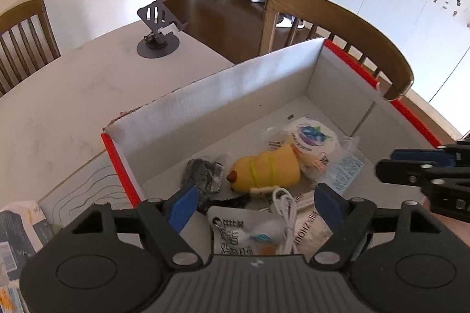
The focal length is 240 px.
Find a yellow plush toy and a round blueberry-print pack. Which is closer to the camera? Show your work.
Yellow plush toy: at (269, 169), depth ≈ 24.2 cm
Round blueberry-print pack: at (311, 136), depth ≈ 26.8 cm
Comparison: 24.2 < 26.8
Closer to the camera: yellow plush toy
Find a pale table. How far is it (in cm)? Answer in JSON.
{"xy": [65, 107], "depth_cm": 30.3}
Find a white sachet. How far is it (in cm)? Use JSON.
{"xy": [236, 231], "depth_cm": 20.0}
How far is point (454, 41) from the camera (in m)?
1.107
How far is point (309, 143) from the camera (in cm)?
26.2
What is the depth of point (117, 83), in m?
0.347
